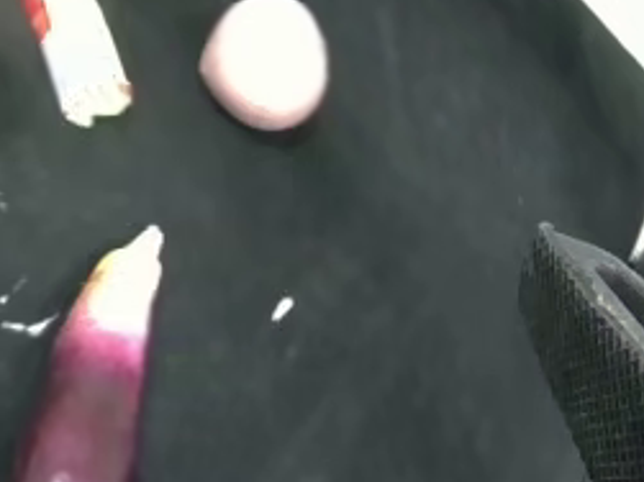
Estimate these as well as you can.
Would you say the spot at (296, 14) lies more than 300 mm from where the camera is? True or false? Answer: True.
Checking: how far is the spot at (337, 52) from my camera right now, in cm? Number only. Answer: 52
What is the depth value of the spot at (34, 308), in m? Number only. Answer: 0.32
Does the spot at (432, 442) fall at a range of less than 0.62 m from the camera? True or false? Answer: True.
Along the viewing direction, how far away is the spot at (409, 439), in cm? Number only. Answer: 42
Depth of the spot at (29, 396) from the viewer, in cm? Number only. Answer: 30
